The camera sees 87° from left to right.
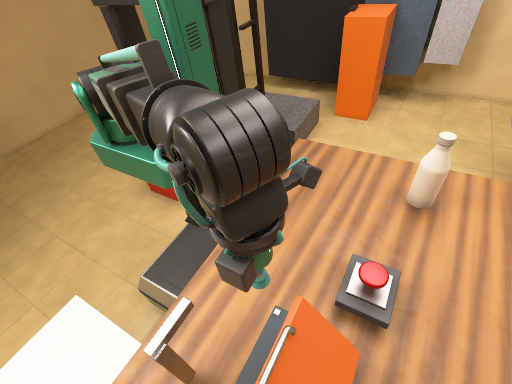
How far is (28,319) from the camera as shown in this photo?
1454 millimetres

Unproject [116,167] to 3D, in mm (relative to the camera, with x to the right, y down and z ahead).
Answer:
(-413, -73, 803)

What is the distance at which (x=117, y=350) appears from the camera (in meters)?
0.762

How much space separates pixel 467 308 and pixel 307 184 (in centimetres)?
50.4

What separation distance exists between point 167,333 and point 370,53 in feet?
7.778

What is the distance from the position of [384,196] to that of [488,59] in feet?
8.244

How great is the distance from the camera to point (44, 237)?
6.138 ft

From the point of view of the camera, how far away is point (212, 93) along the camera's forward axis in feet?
0.725

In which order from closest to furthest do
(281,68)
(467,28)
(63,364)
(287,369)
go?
(287,369) < (63,364) < (467,28) < (281,68)

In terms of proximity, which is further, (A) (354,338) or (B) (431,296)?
(B) (431,296)

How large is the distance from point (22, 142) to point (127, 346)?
3078mm

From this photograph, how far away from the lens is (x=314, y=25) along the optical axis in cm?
252.4

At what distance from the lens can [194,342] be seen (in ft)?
1.798

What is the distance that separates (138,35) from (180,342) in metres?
0.911

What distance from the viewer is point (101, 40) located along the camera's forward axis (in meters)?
3.217

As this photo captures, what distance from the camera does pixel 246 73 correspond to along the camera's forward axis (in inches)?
141.89

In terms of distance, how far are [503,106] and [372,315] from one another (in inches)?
114.63

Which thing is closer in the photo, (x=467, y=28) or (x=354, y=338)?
(x=354, y=338)

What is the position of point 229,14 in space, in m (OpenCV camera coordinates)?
(-0.149, -1.001, 1.528)

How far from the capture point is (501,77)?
7.704 ft

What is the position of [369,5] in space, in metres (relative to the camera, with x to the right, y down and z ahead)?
(0.915, -1.503, 2.185)

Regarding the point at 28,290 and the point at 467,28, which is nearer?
the point at 28,290

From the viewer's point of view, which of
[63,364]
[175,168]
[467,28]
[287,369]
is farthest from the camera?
[467,28]
